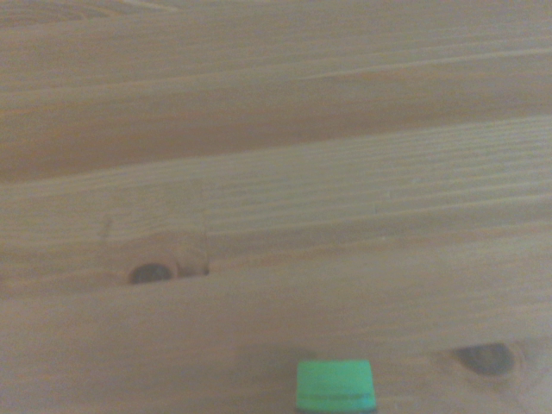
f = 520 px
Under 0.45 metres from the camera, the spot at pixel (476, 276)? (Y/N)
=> Y.
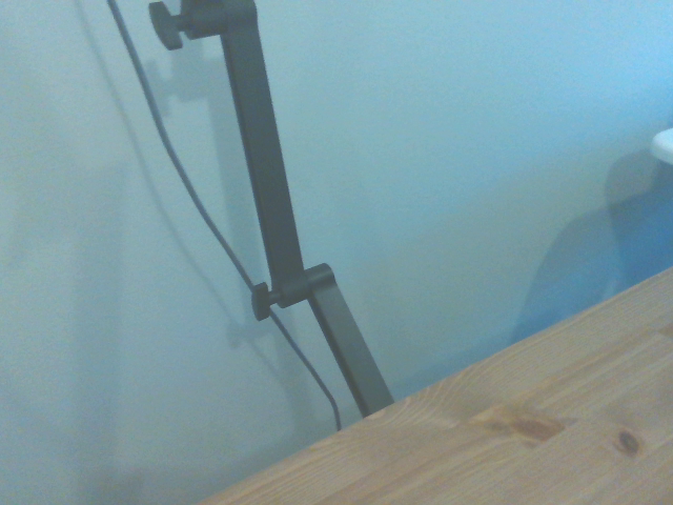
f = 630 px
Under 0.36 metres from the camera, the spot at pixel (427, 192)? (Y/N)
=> N.
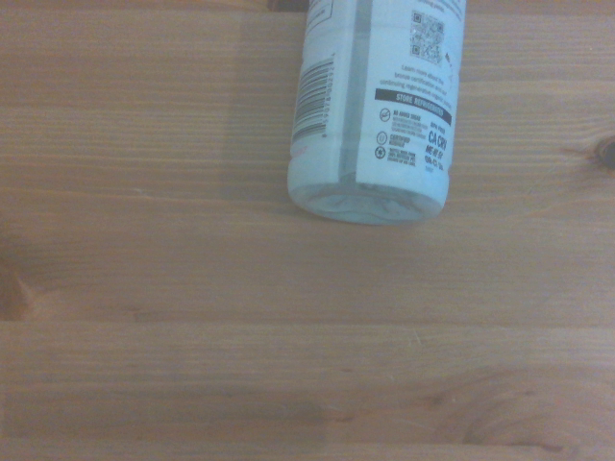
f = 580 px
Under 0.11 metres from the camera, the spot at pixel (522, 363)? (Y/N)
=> N.
